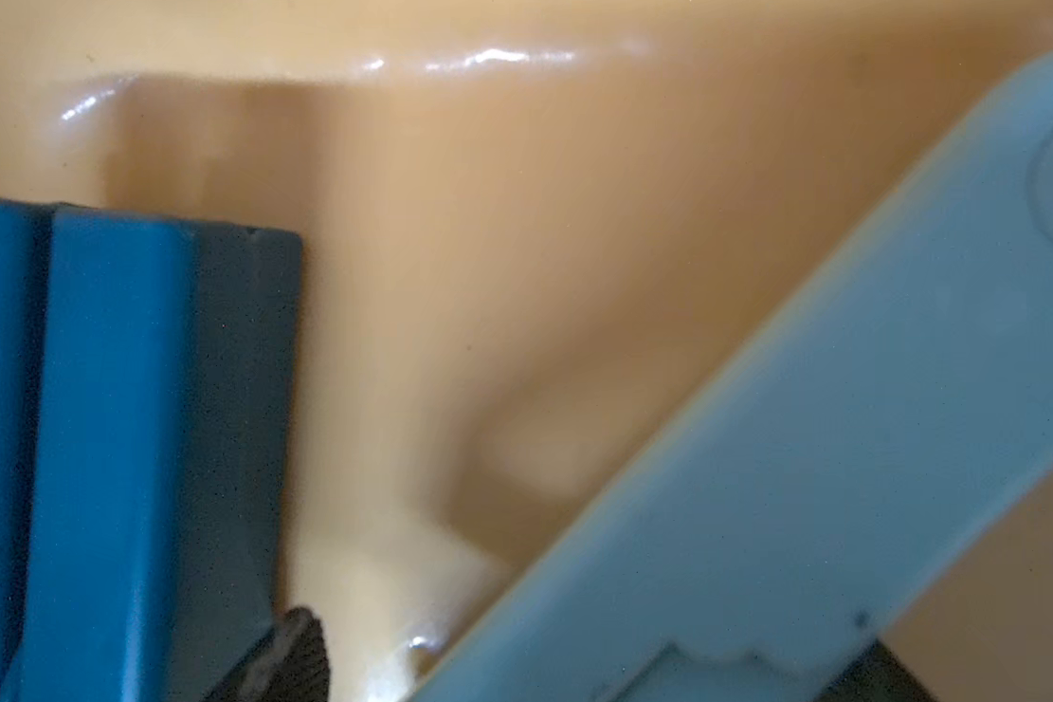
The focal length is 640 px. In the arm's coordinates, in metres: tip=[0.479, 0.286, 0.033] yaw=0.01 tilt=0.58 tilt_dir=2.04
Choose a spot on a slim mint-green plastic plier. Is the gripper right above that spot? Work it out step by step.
Slim mint-green plastic plier: pixel (942, 356)
Spot straight below the gripper: (571, 640)
Gap right in the image: about 0.047 m
Gap up in the image: about 0.042 m
Image right, in the arm's axes = (cos(yaw), sin(yaw)) = (cos(0.01), sin(0.01)) = (1.000, 0.010)
Image up, in the arm's axes = (-sin(yaw), cos(yaw)) = (-0.010, 1.000)
Move = gap right * image right + gap up * image up = 0.047 * (1.000, 0.010) + 0.042 * (-0.010, 1.000) = (0.047, 0.042) m
Goal = tip + move = (0.479, 0.286) + (0.047, 0.042) = (0.526, 0.328) m
Length of the move = sqrt(0.047^2 + 0.042^2) = 0.063 m
Lined up (within 0.02 m)? 0.063 >= 0.02, so no
